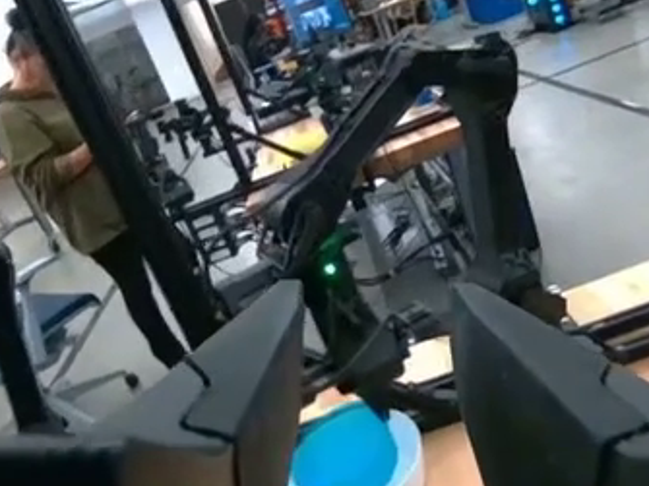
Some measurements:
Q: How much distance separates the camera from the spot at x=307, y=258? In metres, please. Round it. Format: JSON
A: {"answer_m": 0.60}
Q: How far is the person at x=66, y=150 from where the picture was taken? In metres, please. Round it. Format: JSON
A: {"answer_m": 2.36}
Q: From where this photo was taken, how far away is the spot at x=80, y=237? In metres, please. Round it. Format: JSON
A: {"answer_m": 2.43}
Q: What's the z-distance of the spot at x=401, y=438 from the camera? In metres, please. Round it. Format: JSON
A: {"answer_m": 0.73}
